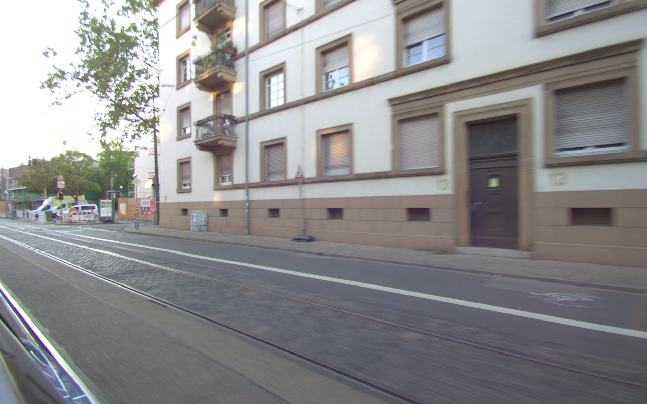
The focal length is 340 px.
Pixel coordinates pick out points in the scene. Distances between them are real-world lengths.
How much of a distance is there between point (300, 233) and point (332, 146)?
3646 millimetres

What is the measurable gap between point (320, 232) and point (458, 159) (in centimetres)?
578

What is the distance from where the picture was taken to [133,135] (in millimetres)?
30753

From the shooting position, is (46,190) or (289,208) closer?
(289,208)

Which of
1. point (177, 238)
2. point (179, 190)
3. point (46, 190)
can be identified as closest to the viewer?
point (177, 238)

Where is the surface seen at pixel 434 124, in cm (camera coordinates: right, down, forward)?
(356, -228, 1032)

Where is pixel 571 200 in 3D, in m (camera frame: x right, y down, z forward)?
(5.95, -0.01, 7.89)

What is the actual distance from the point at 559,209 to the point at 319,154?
313 inches

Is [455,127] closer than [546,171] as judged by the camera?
No

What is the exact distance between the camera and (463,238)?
31.3 feet

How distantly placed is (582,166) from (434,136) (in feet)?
12.3

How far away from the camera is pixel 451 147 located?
31.9ft

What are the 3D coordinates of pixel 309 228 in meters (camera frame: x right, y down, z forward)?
(-0.36, 1.06, 13.50)

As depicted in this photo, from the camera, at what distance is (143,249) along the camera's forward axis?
12406mm

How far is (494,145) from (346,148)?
500 centimetres

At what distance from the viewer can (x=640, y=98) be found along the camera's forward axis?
7.15m

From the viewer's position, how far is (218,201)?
17.8 m

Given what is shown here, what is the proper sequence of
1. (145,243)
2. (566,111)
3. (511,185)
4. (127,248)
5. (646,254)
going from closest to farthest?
1. (646,254)
2. (566,111)
3. (511,185)
4. (127,248)
5. (145,243)

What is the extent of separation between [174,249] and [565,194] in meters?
11.9

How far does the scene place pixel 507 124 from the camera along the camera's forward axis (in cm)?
910

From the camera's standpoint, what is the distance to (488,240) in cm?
941

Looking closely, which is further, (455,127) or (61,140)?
(61,140)

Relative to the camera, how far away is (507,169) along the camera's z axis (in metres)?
9.05
